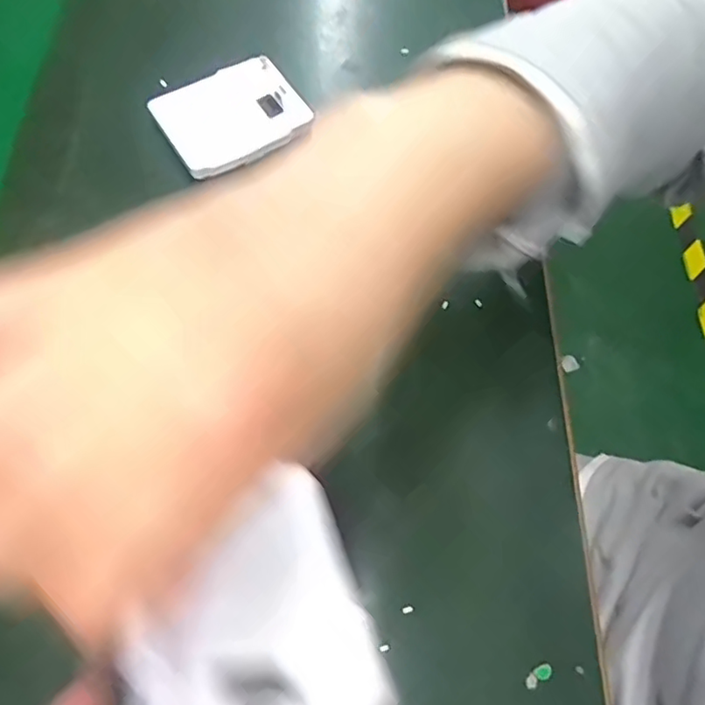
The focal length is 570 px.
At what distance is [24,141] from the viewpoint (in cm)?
35.6

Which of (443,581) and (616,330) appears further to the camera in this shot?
(616,330)

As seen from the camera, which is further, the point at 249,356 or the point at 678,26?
the point at 678,26

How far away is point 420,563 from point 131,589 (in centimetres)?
17.8

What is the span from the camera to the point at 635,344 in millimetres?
1173

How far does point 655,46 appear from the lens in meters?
0.212

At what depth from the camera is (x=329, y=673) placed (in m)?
0.166

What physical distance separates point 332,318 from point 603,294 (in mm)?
1147

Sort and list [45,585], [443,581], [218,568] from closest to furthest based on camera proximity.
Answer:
[45,585], [218,568], [443,581]

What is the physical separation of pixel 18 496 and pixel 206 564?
0.184 ft

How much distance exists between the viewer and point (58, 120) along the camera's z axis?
367 millimetres

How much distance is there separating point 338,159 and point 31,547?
5.02 inches

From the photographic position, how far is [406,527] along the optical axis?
28.4 centimetres

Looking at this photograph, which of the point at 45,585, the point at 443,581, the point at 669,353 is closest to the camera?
the point at 45,585

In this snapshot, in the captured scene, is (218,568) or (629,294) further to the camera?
(629,294)

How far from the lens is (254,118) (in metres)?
0.385

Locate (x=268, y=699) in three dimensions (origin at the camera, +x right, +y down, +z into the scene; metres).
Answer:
(-0.022, 0.092, 0.151)

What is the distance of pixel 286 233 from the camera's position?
0.172 m

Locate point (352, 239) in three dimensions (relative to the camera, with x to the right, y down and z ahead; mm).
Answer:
(0, -35, 176)

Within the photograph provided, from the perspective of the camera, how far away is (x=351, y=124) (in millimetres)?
169

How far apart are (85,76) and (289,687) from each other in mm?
387

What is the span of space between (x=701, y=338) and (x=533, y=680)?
3.696ft

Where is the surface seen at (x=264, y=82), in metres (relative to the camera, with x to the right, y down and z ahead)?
(-0.060, -0.186, 0.393)
